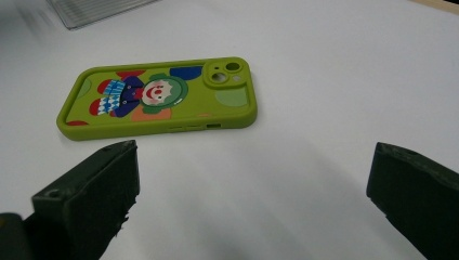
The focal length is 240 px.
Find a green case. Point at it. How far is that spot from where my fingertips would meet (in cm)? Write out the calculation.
Where the fingertips would meet: at (248, 143), depth ≈ 11.2 cm
Green case: at (139, 100), depth ≈ 18.9 cm
Ahead = object depth - fingertip depth = 18.9 - 11.2 = 7.7 cm
Right of the fingertips ≈ -8.2 cm
Down from the fingertips ≈ -3.0 cm
Total distance = sqrt(ahead^2 + right^2 + down^2) = sqrt(7.7^2 + (-8.2)^2 + (-3.0)^2) = 11.6 cm
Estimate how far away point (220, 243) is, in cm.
13.1
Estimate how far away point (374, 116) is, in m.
0.185
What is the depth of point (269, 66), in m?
0.228
